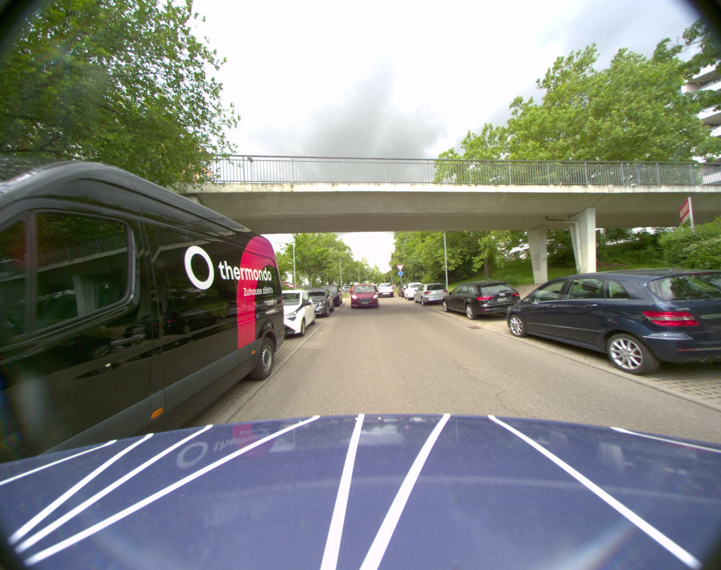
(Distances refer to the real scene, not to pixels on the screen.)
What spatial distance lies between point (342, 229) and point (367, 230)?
4.78 feet

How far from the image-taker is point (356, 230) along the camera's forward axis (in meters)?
14.6

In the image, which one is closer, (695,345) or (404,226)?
(695,345)

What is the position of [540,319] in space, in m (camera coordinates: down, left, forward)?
(0.74, -4.11, 5.84)

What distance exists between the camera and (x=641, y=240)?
1016 inches

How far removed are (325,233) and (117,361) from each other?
532 inches

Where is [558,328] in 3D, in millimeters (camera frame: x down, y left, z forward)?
(824, -3975, 5105)

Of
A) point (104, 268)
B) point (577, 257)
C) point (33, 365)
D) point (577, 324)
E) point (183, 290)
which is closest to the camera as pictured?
point (33, 365)

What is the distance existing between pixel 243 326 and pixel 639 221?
951 inches

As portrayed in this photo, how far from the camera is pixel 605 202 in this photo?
12646 millimetres

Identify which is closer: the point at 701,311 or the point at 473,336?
the point at 701,311

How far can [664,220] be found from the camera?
649 inches

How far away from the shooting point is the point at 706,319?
339cm

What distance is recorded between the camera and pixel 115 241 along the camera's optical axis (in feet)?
5.98

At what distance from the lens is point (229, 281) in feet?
10.9

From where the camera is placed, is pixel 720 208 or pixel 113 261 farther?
pixel 720 208

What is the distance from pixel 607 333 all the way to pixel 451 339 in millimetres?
3592

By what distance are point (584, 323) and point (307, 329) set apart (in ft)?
23.6

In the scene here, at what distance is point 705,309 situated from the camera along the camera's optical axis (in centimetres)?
347

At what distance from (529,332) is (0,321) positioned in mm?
7870

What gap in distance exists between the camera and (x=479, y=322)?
32.4 ft

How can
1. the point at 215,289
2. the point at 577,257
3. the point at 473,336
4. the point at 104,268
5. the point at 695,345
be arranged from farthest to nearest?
the point at 577,257, the point at 473,336, the point at 695,345, the point at 215,289, the point at 104,268

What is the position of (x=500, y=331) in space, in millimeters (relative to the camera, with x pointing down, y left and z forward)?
(1377, -4428, 8095)
